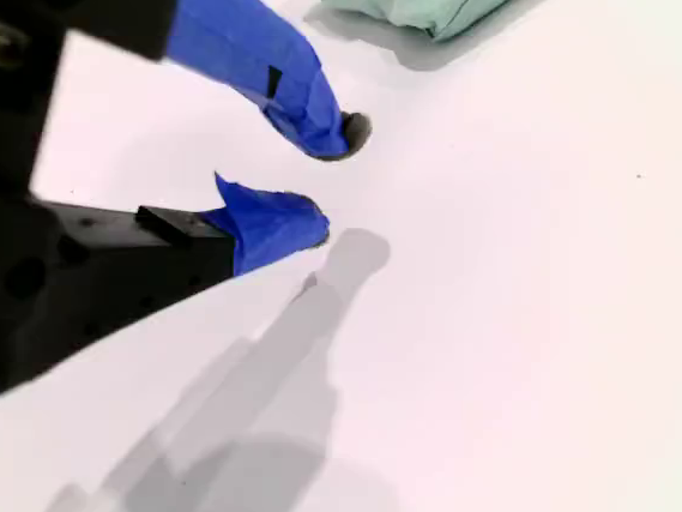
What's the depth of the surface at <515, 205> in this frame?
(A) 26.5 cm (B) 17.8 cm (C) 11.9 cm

C

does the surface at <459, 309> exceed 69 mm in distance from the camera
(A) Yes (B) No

A

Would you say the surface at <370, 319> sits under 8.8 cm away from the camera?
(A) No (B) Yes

A

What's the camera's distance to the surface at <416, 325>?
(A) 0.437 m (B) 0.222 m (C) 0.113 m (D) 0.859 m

C

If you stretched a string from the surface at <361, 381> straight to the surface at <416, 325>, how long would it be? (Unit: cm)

1.9 cm

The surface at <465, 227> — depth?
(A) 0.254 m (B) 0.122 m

B

